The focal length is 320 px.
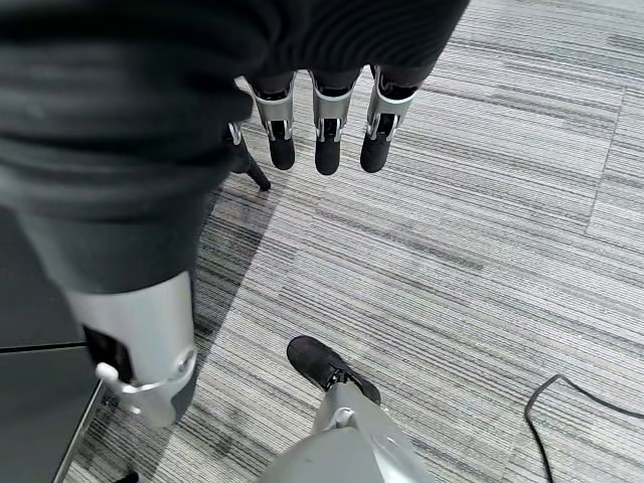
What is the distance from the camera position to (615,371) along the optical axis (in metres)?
0.476

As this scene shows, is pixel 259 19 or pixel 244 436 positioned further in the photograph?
pixel 244 436

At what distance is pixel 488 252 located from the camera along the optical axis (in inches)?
21.78

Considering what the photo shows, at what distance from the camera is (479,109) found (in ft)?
2.024

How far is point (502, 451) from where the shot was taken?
19.10 inches

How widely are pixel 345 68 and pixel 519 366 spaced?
0.575 m

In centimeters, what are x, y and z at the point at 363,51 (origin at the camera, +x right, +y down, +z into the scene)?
(1.4, -5.2, 8.0)

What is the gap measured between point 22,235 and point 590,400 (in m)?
0.728

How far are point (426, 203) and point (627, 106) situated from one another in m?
0.388

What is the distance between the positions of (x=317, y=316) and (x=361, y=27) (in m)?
0.540

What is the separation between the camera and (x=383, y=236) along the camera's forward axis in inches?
23.56

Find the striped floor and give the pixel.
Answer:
(484, 252)

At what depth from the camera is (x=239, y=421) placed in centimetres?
57.4

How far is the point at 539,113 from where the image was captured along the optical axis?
1.934ft

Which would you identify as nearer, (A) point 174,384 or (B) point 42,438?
(A) point 174,384

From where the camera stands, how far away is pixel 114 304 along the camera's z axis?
0.061 meters

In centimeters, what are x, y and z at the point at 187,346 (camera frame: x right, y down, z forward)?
(-2.8, 2.1, 7.6)

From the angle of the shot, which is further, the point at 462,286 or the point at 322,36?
the point at 462,286
